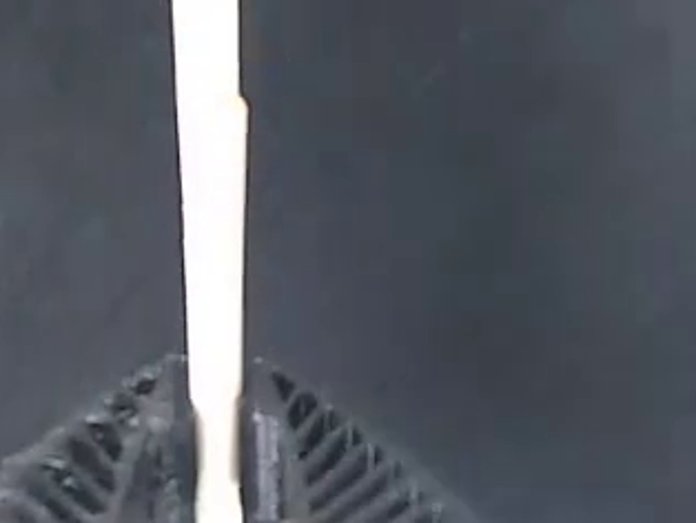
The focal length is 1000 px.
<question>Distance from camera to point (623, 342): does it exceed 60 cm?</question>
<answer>No.</answer>
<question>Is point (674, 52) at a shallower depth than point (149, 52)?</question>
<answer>No.</answer>
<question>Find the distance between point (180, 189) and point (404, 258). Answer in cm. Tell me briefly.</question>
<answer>roughly 5.5 cm</answer>
